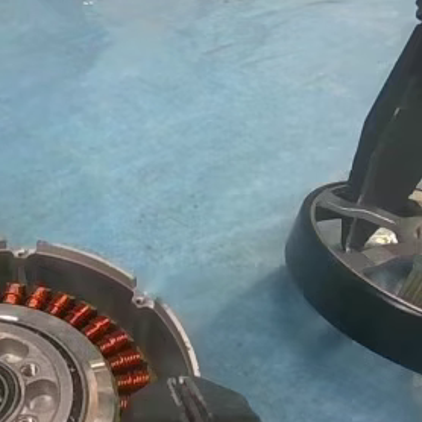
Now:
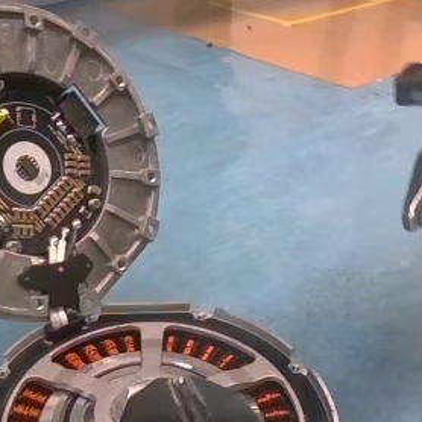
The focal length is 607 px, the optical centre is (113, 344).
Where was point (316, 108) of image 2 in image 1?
[172, 14]
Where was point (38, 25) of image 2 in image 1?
out of view
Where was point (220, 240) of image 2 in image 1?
[58, 167]
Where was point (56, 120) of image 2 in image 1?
out of view
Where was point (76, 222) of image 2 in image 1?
out of view
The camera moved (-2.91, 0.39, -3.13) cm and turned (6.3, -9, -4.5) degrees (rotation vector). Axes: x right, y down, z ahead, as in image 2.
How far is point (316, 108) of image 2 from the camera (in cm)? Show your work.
Match in image 1: (172, 14)
Lens distortion: too large to triangulate
Depth ≈ 41.5 cm
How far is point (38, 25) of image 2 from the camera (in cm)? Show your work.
Match in image 1: out of view, so can't triangulate
Depth ≈ 17.3 cm
